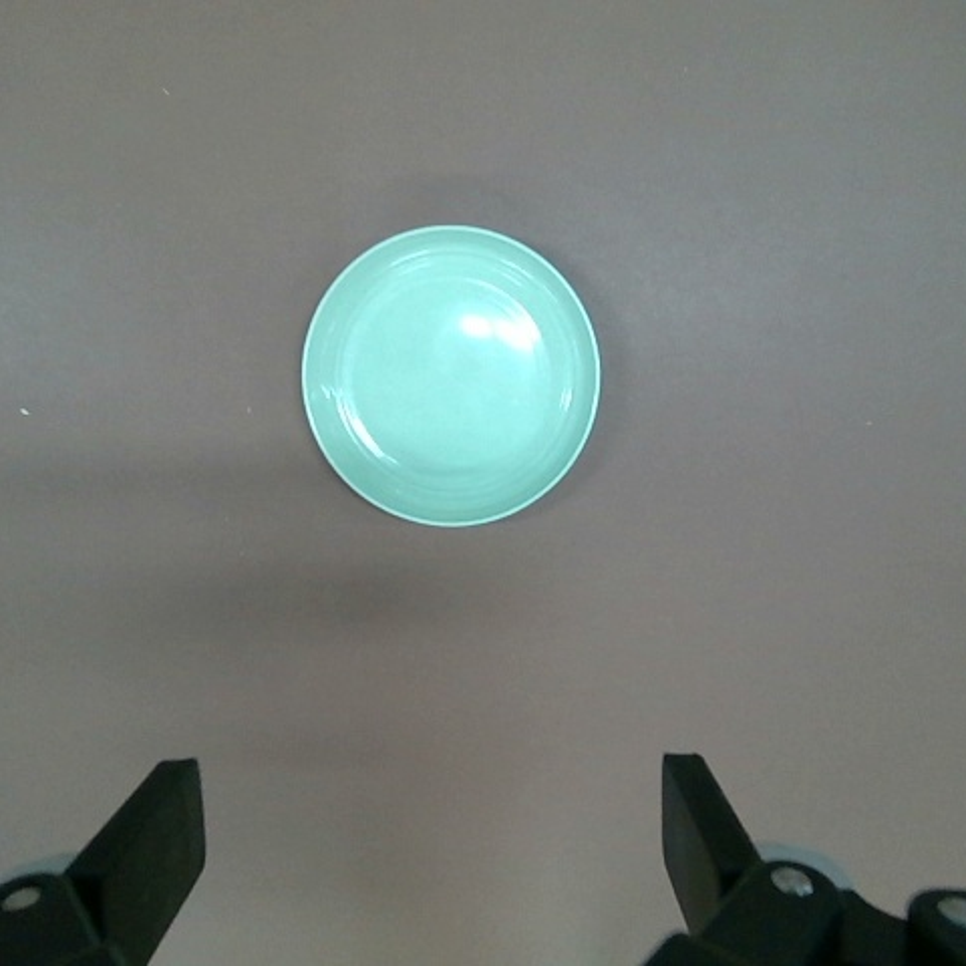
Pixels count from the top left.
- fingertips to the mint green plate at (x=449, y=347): 15.8 inches
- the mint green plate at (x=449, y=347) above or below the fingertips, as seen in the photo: above
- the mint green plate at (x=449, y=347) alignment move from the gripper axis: left 0.3 inches; up 4.4 inches
